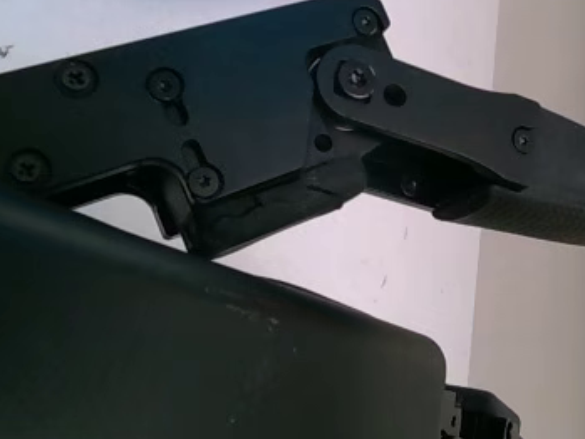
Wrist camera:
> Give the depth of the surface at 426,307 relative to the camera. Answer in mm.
435 millimetres.
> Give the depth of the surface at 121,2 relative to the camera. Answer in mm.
238 millimetres.
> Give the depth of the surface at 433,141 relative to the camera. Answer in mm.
87 millimetres.
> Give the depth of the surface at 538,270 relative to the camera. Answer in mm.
580 millimetres.
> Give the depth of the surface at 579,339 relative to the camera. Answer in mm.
548 millimetres.
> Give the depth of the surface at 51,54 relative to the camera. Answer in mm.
216 millimetres.
